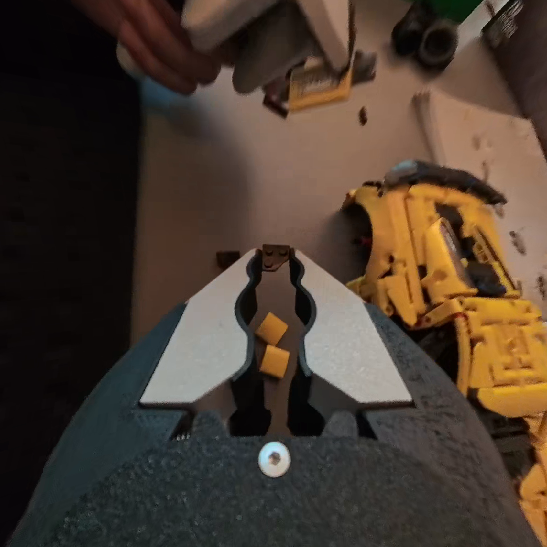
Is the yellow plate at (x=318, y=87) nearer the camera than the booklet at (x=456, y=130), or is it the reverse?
The yellow plate is nearer.
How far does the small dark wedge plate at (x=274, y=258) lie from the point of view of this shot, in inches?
Depth: 5.8 in.
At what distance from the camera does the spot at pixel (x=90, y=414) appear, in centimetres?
6.1 cm.
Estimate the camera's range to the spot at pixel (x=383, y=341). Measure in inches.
Roughly 3.1 in.
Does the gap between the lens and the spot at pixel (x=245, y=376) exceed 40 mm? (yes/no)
Yes.
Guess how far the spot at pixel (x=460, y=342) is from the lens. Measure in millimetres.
134 mm.
